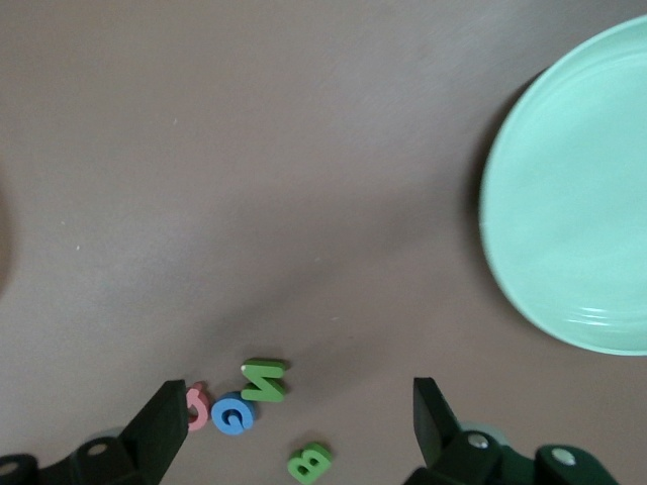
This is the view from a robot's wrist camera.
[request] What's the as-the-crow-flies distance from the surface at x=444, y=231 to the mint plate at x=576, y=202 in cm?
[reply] 8.5 centimetres
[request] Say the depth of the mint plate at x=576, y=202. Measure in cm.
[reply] 24.9 centimetres
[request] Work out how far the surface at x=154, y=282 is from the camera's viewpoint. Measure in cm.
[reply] 28.5 centimetres
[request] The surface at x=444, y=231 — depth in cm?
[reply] 26.2 centimetres
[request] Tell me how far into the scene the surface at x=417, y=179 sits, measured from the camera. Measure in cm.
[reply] 25.6 centimetres
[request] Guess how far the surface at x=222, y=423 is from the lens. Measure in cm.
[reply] 29.8 centimetres
